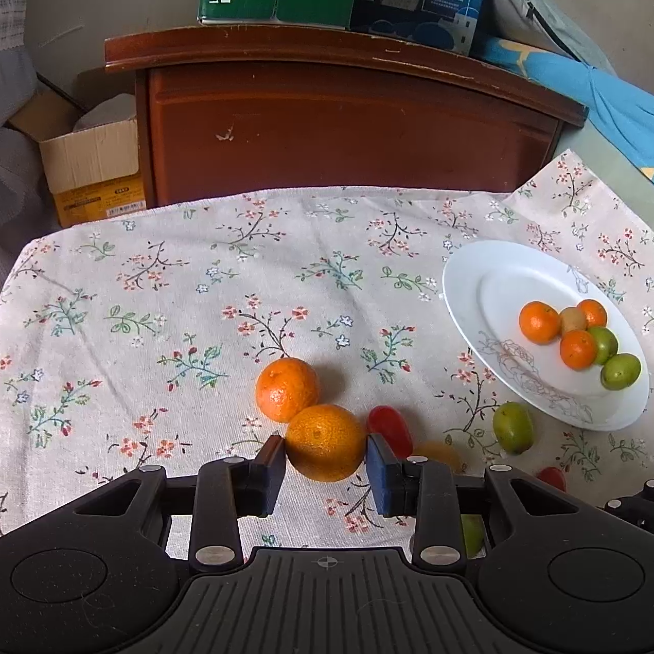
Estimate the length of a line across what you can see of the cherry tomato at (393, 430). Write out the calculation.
Actual size ≈ 2.9 cm
Edges: (371, 410), (412, 448)
Size in pixels = √((412 − 371)² + (448 − 410)²) = 56 px
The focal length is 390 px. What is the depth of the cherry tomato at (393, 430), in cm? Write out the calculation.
Distance from the camera = focal length × actual size ÷ size in pixels = 390 × 2.9 ÷ 56 = 20.2 cm
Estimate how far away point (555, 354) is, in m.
0.261
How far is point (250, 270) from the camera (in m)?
0.275
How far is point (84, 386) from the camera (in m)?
0.194
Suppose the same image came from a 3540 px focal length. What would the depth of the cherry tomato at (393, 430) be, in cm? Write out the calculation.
Distance from the camera = focal length × actual size ÷ size in pixels = 3540 × 2.9 ÷ 56 = 183.3 cm
